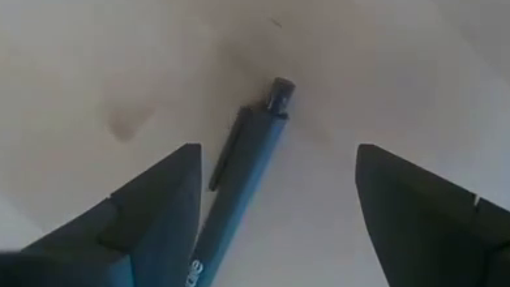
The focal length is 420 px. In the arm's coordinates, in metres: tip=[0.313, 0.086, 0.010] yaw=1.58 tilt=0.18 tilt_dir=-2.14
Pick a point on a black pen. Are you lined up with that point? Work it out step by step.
Black pen: pixel (244, 165)
Where the gripper would land: (295, 134)
Gap right in the picture: about -0.014 m
Gap up in the picture: about -0.008 m
Picture right, in the arm's axes = (cos(yaw), sin(yaw)) = (cos(1.58), sin(1.58)) = (-0.009, 1.000)
Picture up, in the arm's axes = (-sin(yaw), cos(yaw)) = (-1.000, -0.009)
Move = gap right * picture right + gap up * picture up = -0.014 * (-0.009, 1.000) + (-0.008) * (-1.000, -0.009) = (0.008, -0.014) m
Goal = tip + move = (0.313, 0.086) + (0.008, -0.014) = (0.321, 0.072) m
Length of the move = sqrt(0.008^2 + (-0.014)^2) = 0.016 m
Lined up (within 0.02 m)? 0.016 < 0.02, so yes
